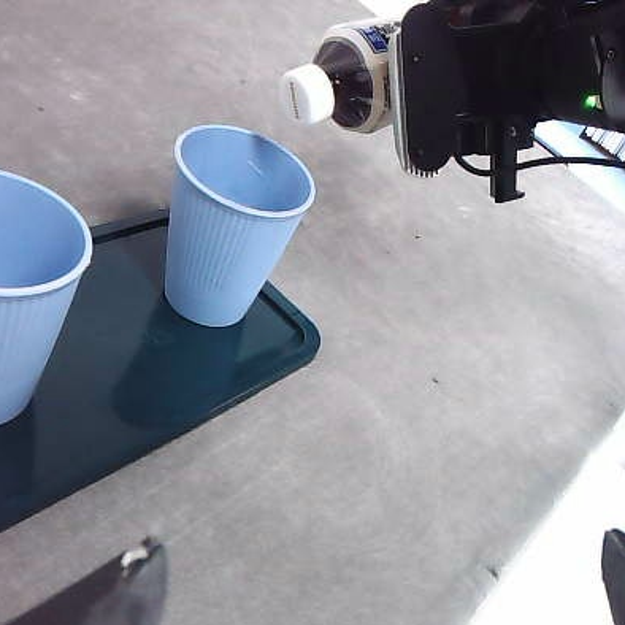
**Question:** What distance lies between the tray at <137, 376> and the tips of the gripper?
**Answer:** 33.9 centimetres

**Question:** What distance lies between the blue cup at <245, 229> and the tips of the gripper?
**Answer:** 32.0 centimetres

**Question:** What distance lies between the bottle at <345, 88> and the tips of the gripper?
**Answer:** 29.4 centimetres

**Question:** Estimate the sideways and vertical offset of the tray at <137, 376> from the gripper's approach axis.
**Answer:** left 14.8 centimetres / down 7.5 centimetres

